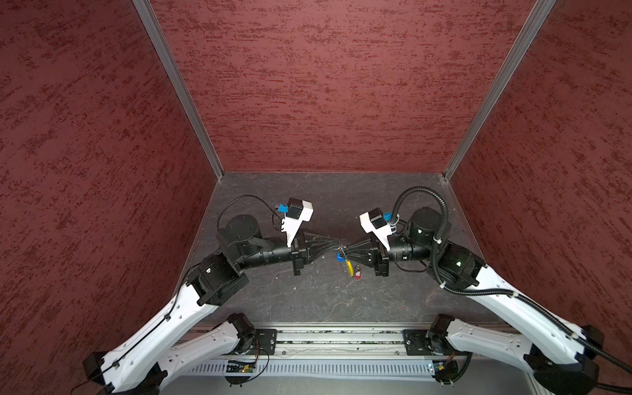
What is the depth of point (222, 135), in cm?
109.4
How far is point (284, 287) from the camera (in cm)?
86.7
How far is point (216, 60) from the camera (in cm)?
85.0
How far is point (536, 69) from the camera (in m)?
0.765
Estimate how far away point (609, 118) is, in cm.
56.6
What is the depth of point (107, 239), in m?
0.617
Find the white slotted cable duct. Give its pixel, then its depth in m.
(264, 369), 0.698 m
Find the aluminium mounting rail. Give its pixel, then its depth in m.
(292, 343), 0.767 m
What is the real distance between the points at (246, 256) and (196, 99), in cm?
81.9
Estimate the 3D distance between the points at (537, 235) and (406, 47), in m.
0.749
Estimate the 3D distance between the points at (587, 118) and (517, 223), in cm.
36.7
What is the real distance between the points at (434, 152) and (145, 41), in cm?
121.7
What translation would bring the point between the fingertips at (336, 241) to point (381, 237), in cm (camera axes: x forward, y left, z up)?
-2.3, -9.4, 1.2
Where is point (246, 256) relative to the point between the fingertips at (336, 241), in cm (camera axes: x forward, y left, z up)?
-7.9, 16.9, -1.2
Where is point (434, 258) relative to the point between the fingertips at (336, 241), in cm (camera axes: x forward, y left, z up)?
-3.2, -19.9, -2.9
